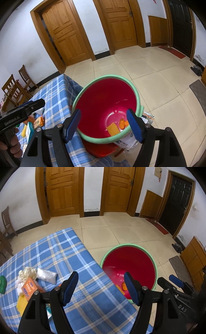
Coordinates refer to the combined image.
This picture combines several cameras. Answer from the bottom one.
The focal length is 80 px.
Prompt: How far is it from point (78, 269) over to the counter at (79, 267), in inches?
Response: 0.3

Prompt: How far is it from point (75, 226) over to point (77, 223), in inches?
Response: 3.6

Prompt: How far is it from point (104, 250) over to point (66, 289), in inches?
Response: 37.8

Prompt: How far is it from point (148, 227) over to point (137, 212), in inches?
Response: 22.3

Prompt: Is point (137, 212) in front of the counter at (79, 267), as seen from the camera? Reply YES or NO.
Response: NO

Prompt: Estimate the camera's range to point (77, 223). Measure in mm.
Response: 1416

